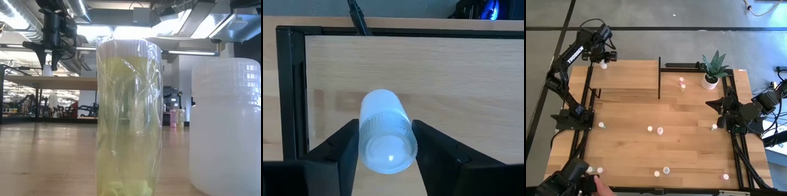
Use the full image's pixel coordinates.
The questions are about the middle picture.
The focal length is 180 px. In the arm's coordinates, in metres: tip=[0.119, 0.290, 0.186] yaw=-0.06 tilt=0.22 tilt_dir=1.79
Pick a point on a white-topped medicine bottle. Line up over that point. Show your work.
White-topped medicine bottle: at (384, 132)
Where the gripper would land: (386, 130)
Offset right in the image: about -0.002 m
Offset up in the image: about 0.004 m
Image right, in the arm's axes = (cos(yaw), sin(yaw)) = (cos(-0.06), sin(-0.06)) = (0.998, -0.060)
Image up, in the arm's axes = (-sin(yaw), cos(yaw)) = (0.060, 0.998)
Move = offset right * image right + offset up * image up = -0.002 * (0.998, -0.060) + 0.004 * (0.060, 0.998) = (-0.002, 0.004) m
New position = tip + move = (0.119, 0.290) + (-0.002, 0.004) = (0.117, 0.294) m
Distance to move = sqrt((-0.002)^2 + 0.004^2) = 0.004 m
Lined up already (within 0.02 m)? 0.004 < 0.02, so yes
